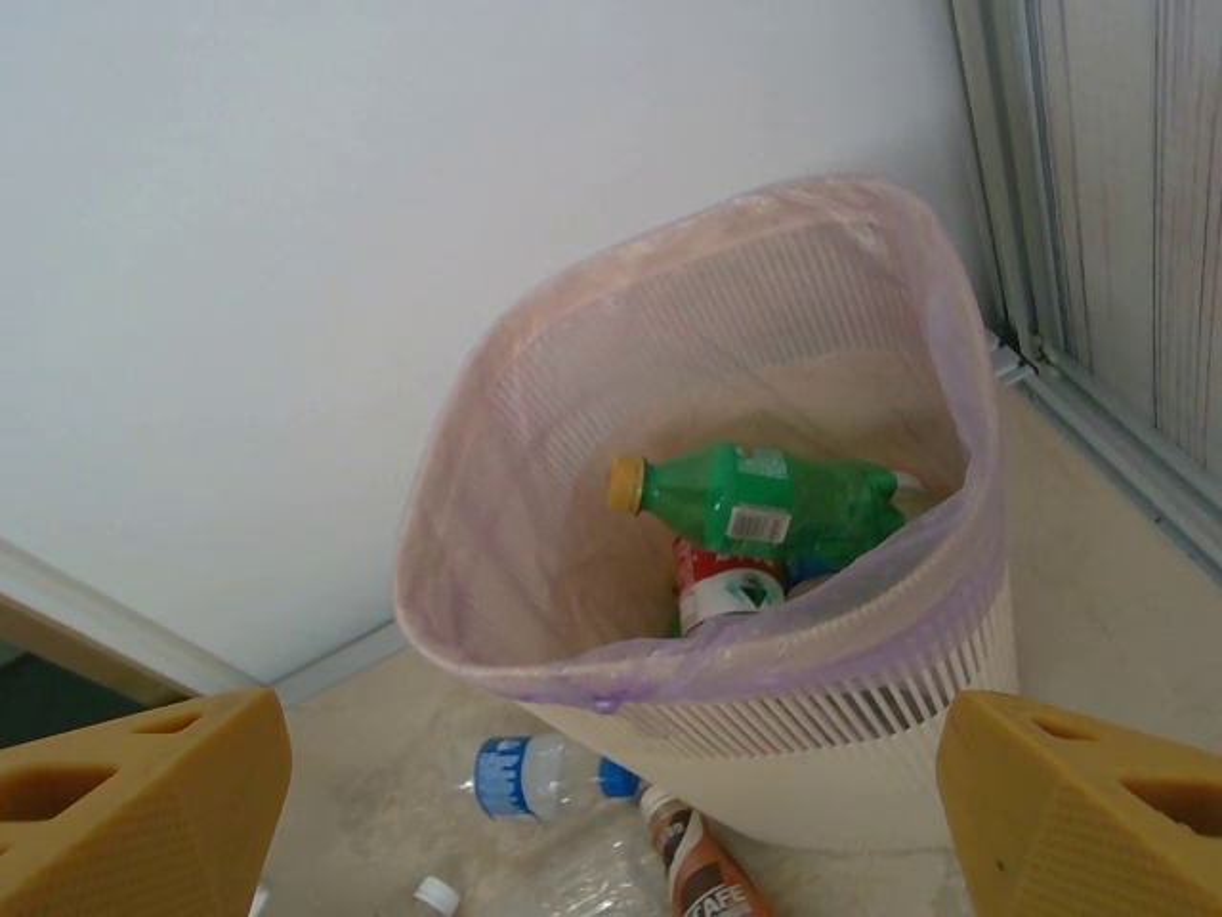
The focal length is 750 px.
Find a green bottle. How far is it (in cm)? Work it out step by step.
Pixel: (764, 501)
Edge pixels: (749, 555), (763, 449)
Apparent size = √((763 - 749)² + (555 - 449)²) = 107 px
Actual size ≈ 5.7 cm
Distance = focal length · actual size / apparent size = 750 · 5.7 / 107 = 40.0 cm
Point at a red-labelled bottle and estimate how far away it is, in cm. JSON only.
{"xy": [730, 589], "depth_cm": 42.0}
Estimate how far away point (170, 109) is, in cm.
49.7
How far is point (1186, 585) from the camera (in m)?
0.450
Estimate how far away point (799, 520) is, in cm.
39.7
